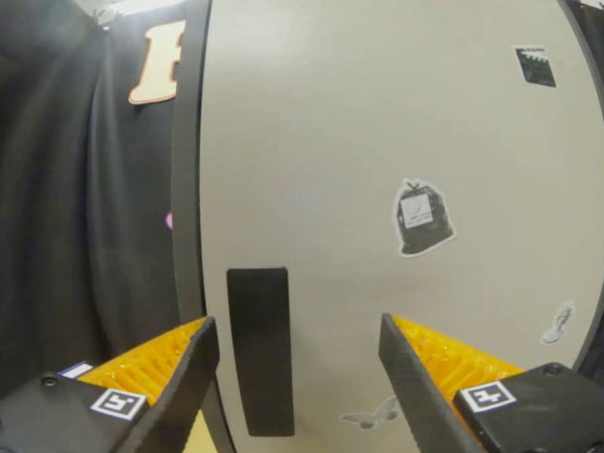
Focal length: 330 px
depth check: the spot at [290, 182] vs the spot at [51, 320], which is farther
the spot at [51, 320]
In three-dimensional space, how far apart are the spot at [51, 320] and the spot at [387, 103] (centimeters)?
81.7 cm
what depth is the spot at [214, 206] at
[centimeters]
16.1 cm
please estimate depth for the spot at [476, 82]
[centimeters]
15.7 cm
What distance is the spot at [424, 416] from the camera at (centimeters)?
8.1 cm
Straight-line distance, the spot at [290, 182] to the spot at [476, 82] (centimeters)?
13.2 cm
So how far away from us is the spot at [356, 135] in this picture (centimeters)?
16.0 cm
